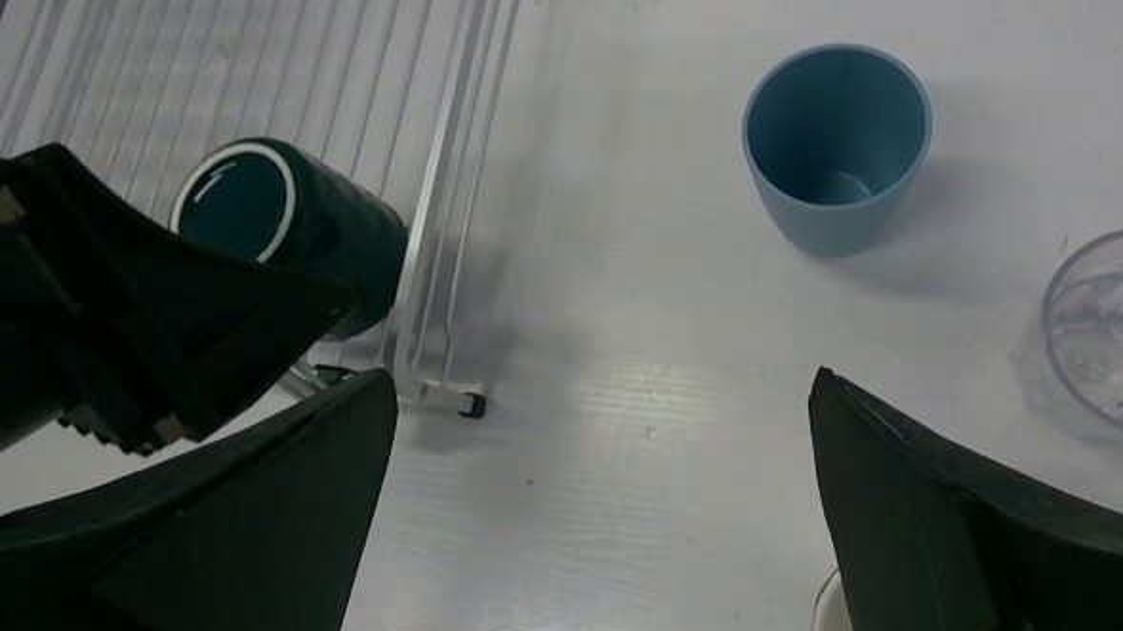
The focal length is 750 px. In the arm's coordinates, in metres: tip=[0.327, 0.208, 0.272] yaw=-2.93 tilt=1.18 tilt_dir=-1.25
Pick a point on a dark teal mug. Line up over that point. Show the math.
Dark teal mug: pixel (264, 203)
Where the gripper would land: (751, 475)
Offset right in the image ≈ -0.211 m
Offset up in the image ≈ 0.122 m
Image right, in the arm's axes = (cos(yaw), sin(yaw)) = (cos(-2.93), sin(-2.93)) = (-0.978, -0.210)
Image up, in the arm's axes = (-sin(yaw), cos(yaw)) = (0.210, -0.978)
Move = offset right × image right + offset up × image up = -0.211 × (-0.978, -0.210) + 0.122 × (0.210, -0.978) = (0.232, -0.075) m
New position = tip + move = (0.327, 0.208) + (0.232, -0.075) = (0.559, 0.133) m
Length of the move = √(0.232² + (-0.075)²) = 0.244 m
Lined up to begin with (within 0.02 m)? 0.244 ≥ 0.02, so no
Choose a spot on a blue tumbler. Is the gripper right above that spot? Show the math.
Blue tumbler: pixel (836, 126)
Where the gripper would land: (751, 475)
Offset right in the image ≈ 0.056 m
Offset up in the image ≈ 0.167 m
Image right, in the arm's axes = (cos(yaw), sin(yaw)) = (cos(-2.93), sin(-2.93)) = (-0.978, -0.210)
Image up, in the arm's axes = (-sin(yaw), cos(yaw)) = (0.210, -0.978)
Move = offset right × image right + offset up × image up = 0.056 × (-0.978, -0.210) + 0.167 × (0.210, -0.978) = (-0.020, -0.175) m
New position = tip + move = (0.327, 0.208) + (-0.020, -0.175) = (0.307, 0.033) m
Length of the move = √((-0.020)² + (-0.175)²) = 0.176 m
Lined up (within 0.02 m)? 0.176 ≥ 0.02, so no
